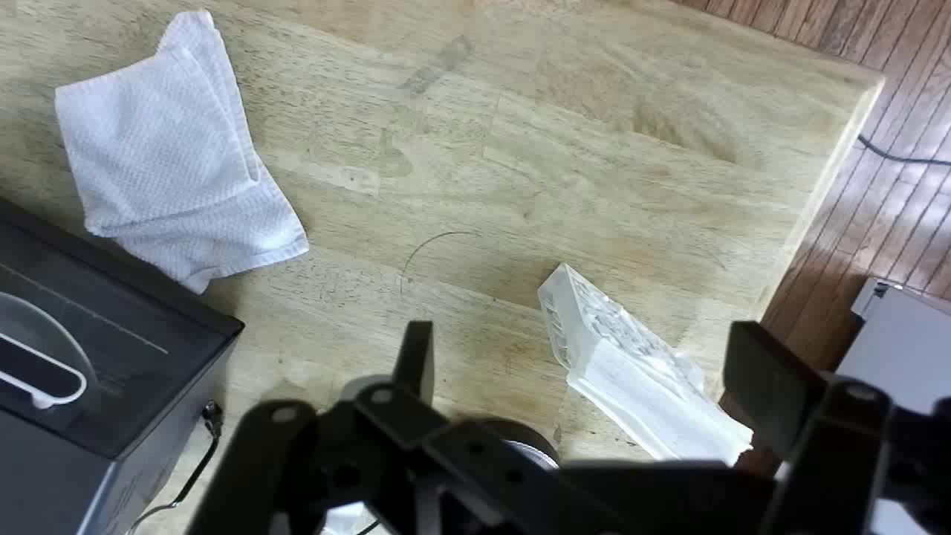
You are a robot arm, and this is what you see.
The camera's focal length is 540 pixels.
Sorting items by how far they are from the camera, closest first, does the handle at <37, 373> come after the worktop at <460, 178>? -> No.
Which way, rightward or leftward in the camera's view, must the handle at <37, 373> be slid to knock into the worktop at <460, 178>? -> Rightward.
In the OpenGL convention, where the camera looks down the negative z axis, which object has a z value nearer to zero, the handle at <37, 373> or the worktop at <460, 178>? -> The handle.
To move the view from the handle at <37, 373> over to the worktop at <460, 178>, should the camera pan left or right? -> Right.
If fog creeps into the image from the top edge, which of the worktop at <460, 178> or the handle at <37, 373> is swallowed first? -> The worktop.
